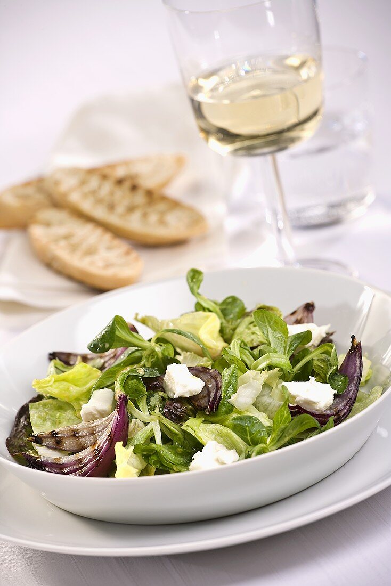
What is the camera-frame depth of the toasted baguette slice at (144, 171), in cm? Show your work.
Edge pixels: (92, 168), (182, 168)
True size across the view ≈ 6.3 cm
Apparent size = 182 − 92 = 90 px
Focal length ≈ 1680 px
Distance = focal length × true size ÷ apparent size = 1680 × 6.3 ÷ 90 = 117.6 cm
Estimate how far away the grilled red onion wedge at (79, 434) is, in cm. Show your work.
Edge pixels: (25, 460), (128, 412)
True size across the view ≈ 5.5 cm
Apparent size = √((128 − 25)² + (460 − 412)²) = 114 px
Distance = focal length × true size ÷ apparent size = 1680 × 5.5 ÷ 114 = 81.1 cm
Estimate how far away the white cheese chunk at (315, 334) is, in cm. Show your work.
Edge pixels: (288, 333), (329, 333)
True size across the view ≈ 2.1 cm
Apparent size = 329 − 288 = 41 px
Distance = focal length × true size ÷ apparent size = 1680 × 2.1 ÷ 41 = 86.0 cm
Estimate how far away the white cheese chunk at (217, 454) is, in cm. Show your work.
Edge pixels: (188, 468), (238, 455)
True size across the view ≈ 2.4 cm
Apparent size = √((238 − 188)² + (468 − 455)²) = 52 px
Distance = focal length × true size ÷ apparent size = 1680 × 2.4 ÷ 52 = 77.5 cm
